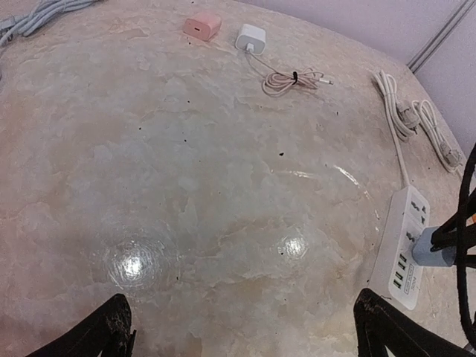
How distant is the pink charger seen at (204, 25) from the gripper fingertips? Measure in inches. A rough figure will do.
14 in in a straight line.

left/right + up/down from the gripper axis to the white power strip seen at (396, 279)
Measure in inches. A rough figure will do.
Move 6 in to the right and 4 in down.

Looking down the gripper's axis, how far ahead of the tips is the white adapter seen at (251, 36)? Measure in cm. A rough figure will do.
About 33 cm, forward only.

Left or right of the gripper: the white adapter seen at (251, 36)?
I'd say right.

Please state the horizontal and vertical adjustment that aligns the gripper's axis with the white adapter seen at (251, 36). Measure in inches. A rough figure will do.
The in-plane displacement from the gripper axis to the white adapter seen at (251, 36) amounts to 1 in to the right and 5 in up.

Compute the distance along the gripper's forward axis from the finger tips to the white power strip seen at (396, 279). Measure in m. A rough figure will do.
0.08 m in the pointing direction.

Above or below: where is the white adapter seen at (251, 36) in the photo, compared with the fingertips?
In the photo, the white adapter seen at (251, 36) is above the fingertips.

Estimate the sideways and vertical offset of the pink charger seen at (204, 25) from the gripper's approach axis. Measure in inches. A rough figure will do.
The sideways and vertical offset from the gripper's axis to the pink charger seen at (204, 25) is 2 in to the left and 5 in up.

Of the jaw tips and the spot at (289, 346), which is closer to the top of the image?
The jaw tips are closer to the top edge than the spot at (289, 346).

